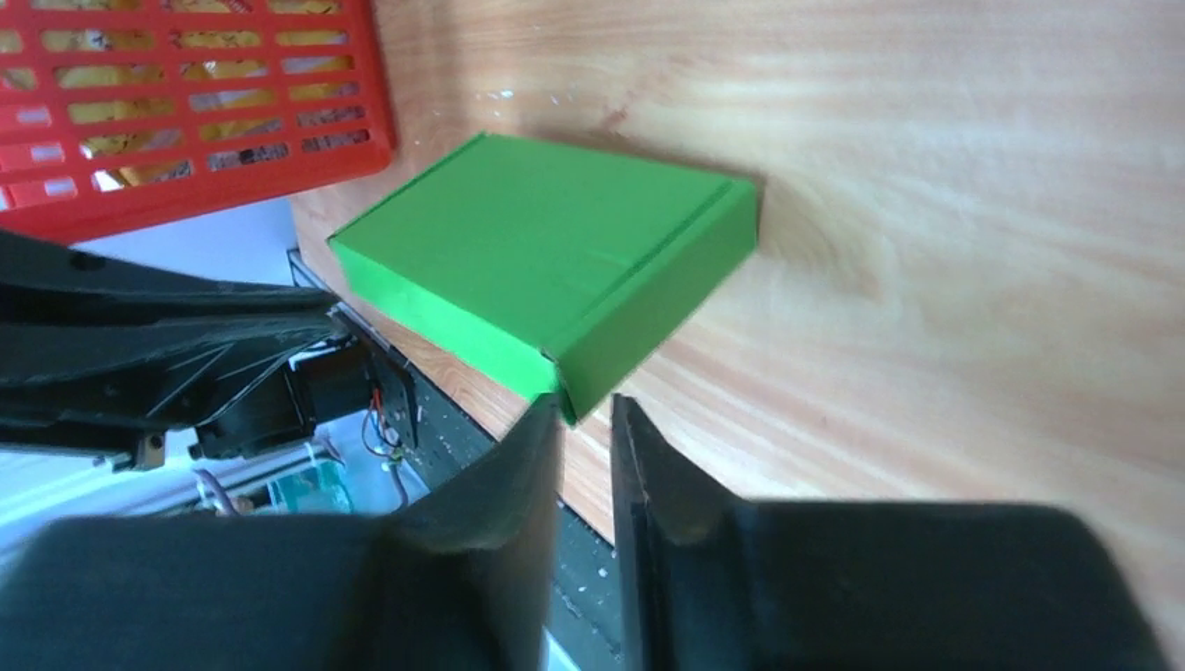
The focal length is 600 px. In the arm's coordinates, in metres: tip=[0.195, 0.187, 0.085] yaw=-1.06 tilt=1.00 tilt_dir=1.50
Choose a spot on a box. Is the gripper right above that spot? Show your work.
Box: pixel (549, 250)
Spot straight below the gripper: (758, 330)
Gap right in the picture ≈ -0.029 m
Gap up in the picture ≈ 0.030 m
Picture right, in the arm's axes = (cos(yaw), sin(yaw)) = (cos(-1.06), sin(-1.06)) = (0.489, -0.872)
Picture up, in the arm's axes = (-sin(yaw), cos(yaw)) = (0.872, 0.489)
Move = gap right × picture right + gap up × picture up = -0.029 × (0.489, -0.872) + 0.030 × (0.872, 0.489) = (0.012, 0.040) m
Target = tip + move = (0.195, 0.187) + (0.012, 0.040) = (0.207, 0.227) m
Length of the move = √(0.012² + 0.040²) = 0.042 m
Lined up (within 0.02 m)? 0.042 ≥ 0.02, so no
